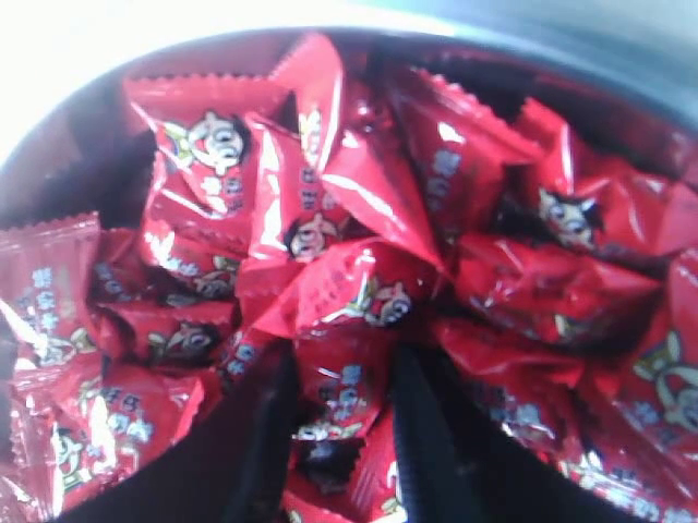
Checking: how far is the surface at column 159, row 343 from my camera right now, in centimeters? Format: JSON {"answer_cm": 12.6}
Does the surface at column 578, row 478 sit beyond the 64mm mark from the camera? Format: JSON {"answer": true}
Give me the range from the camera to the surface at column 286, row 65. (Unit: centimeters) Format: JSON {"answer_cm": 9.3}
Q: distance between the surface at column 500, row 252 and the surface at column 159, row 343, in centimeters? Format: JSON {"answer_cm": 8.0}
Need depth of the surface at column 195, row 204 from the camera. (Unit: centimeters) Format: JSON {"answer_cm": 11.8}
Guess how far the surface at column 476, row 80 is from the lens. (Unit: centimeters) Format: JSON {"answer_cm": 8.2}
